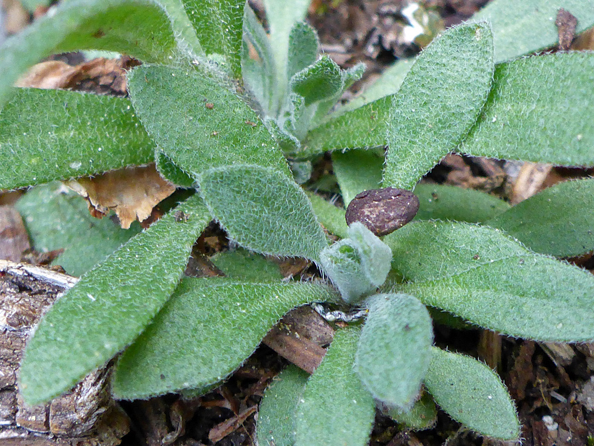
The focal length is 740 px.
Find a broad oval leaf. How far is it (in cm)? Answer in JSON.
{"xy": [205, 335], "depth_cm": 8.4}
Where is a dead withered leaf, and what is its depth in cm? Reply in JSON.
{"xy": [124, 192], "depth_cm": 10.2}
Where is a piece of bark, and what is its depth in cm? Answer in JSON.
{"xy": [565, 28], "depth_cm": 10.0}
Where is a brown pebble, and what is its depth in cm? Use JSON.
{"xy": [383, 209], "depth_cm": 8.8}
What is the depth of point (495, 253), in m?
0.086
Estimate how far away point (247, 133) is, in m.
0.092
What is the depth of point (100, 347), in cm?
7.8
